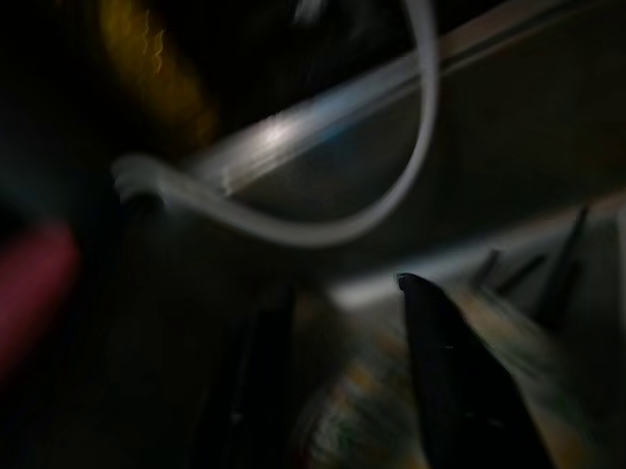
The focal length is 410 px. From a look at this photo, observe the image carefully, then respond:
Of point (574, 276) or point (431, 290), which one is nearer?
point (431, 290)

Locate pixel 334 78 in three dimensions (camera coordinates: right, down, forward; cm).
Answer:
(1.8, -13.2, 34.2)

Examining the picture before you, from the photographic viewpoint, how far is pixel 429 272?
414 mm

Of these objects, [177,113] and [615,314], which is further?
[177,113]

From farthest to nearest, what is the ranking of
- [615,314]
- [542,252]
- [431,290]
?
1. [542,252]
2. [615,314]
3. [431,290]

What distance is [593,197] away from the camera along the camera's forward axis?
0.36 meters

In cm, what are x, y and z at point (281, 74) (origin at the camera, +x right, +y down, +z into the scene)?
(-2.9, -14.6, 36.9)

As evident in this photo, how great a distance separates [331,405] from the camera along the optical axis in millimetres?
331

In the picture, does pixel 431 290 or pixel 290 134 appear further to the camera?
pixel 290 134

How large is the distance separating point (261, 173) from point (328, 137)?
7.2cm

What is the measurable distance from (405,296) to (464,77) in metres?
0.26

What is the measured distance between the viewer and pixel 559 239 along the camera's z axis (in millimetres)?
368

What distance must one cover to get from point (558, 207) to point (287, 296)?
0.36m

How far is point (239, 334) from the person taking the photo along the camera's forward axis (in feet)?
0.27

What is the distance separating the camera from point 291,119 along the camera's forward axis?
1.148 ft

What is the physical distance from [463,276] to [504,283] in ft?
0.12

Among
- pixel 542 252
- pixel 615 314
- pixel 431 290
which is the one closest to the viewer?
pixel 431 290

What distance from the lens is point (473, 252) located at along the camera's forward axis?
0.40m

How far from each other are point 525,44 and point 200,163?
28.5 centimetres

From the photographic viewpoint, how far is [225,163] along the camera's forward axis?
37.7cm

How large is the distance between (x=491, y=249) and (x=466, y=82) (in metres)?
0.17

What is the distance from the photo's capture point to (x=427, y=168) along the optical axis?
351mm

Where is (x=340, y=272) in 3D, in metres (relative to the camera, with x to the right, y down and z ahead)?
(0.029, 0.040, 0.439)
